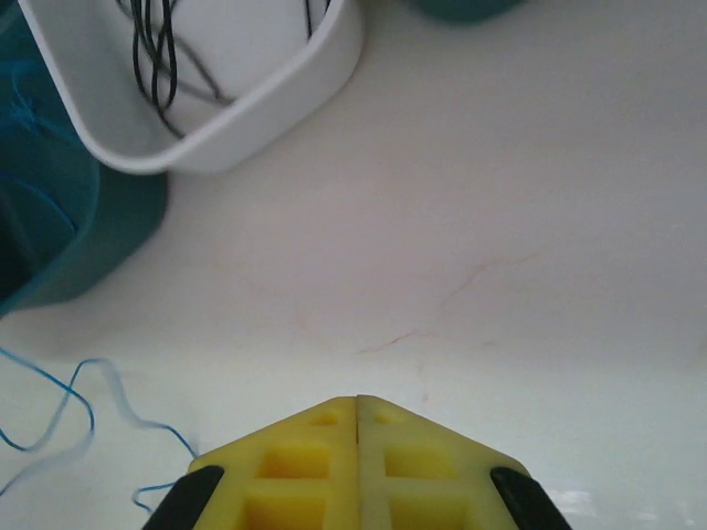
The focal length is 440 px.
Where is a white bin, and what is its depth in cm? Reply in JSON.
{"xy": [255, 110], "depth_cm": 20.2}
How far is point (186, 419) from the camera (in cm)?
28.7
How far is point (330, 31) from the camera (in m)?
0.18
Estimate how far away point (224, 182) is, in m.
0.28
